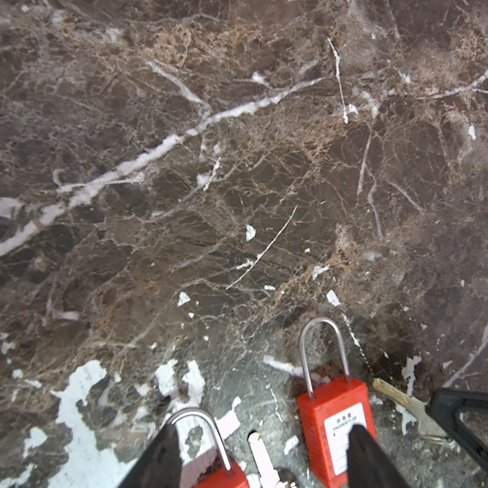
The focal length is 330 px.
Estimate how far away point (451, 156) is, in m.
0.266
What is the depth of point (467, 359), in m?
0.257
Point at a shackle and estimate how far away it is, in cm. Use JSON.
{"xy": [321, 319], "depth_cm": 20.8}
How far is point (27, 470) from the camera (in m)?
0.148
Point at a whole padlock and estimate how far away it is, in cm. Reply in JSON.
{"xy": [334, 407], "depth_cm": 18.6}
